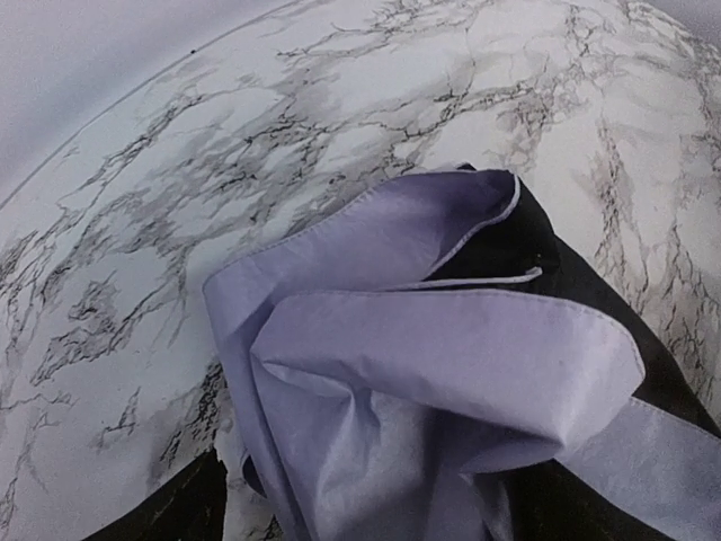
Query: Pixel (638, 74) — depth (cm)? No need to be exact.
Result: Approximately 23 cm.
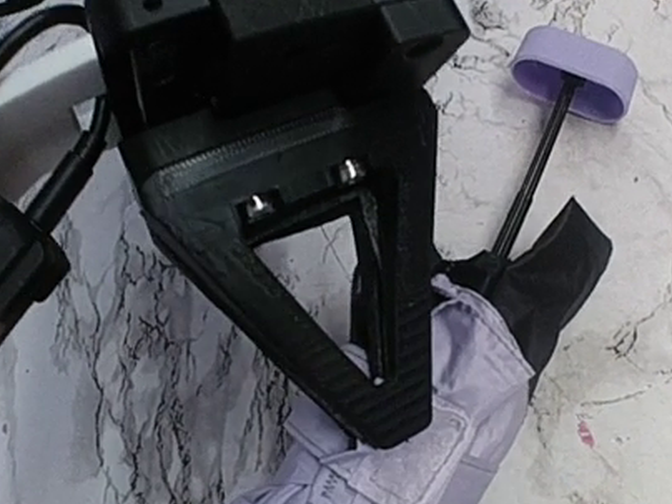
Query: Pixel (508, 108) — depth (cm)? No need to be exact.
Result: Approximately 24 cm.
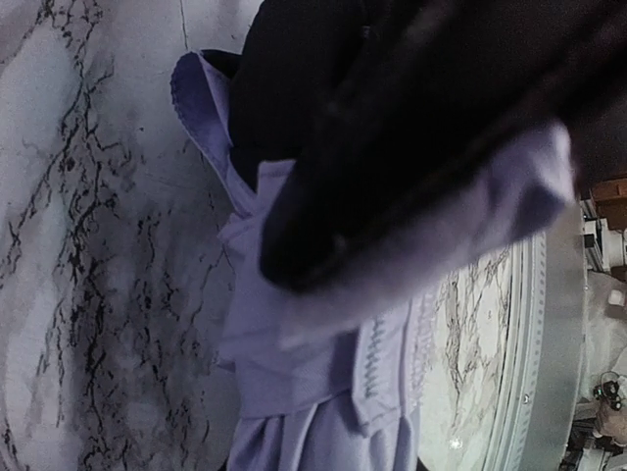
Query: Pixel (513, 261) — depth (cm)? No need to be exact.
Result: Approximately 24 cm.
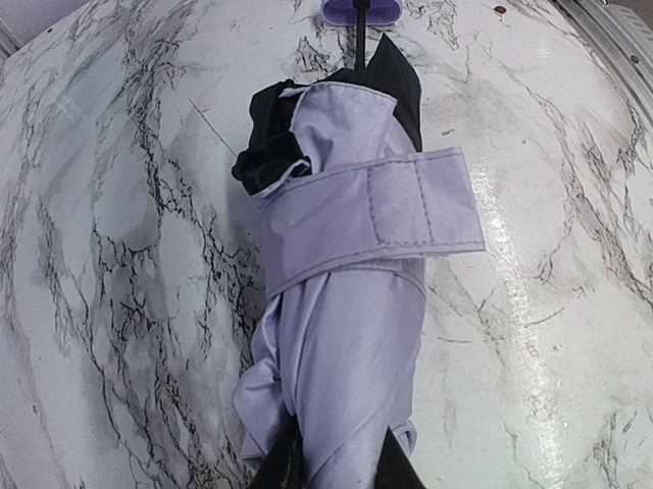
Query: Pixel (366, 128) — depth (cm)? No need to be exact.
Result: Approximately 10 cm.
